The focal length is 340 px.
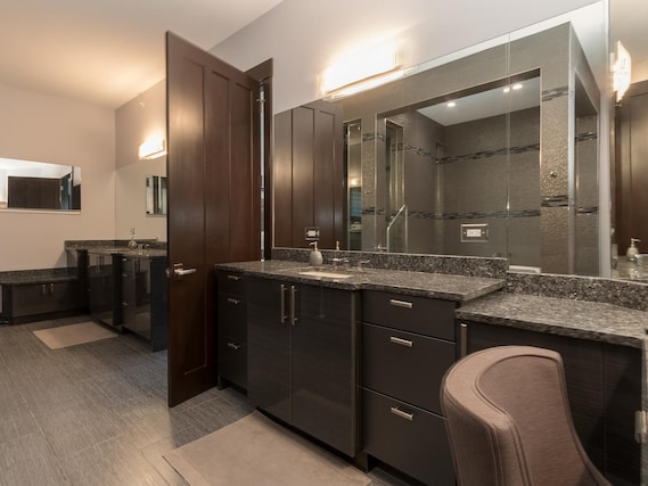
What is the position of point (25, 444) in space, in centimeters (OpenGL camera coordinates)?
(-163, -110, -181)

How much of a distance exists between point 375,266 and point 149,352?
2.53m

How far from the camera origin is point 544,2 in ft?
5.13

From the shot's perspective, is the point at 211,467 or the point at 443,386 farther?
the point at 211,467

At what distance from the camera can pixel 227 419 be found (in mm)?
2092

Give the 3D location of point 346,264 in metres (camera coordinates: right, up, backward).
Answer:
(0.15, -0.15, -2.28)

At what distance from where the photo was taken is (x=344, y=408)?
5.24 feet

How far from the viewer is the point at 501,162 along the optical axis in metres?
1.71

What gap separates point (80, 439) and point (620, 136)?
3047mm

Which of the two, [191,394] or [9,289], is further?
[9,289]

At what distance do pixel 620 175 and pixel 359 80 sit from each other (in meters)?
1.49

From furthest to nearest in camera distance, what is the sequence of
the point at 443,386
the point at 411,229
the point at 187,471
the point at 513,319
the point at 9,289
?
the point at 9,289, the point at 411,229, the point at 187,471, the point at 513,319, the point at 443,386

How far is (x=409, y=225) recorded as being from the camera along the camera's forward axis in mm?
2038

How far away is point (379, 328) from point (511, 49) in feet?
4.92

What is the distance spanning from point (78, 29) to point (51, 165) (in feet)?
7.69

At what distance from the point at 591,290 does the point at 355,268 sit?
1203mm

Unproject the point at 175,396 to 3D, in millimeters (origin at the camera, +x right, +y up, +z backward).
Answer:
(-996, -1033, -2240)

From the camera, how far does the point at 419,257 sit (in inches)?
77.5

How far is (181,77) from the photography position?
2.24m

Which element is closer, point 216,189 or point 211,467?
point 211,467

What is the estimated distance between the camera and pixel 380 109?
2169 mm

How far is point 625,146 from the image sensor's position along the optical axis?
138 centimetres

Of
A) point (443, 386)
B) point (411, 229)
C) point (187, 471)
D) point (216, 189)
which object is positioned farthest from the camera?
point (216, 189)
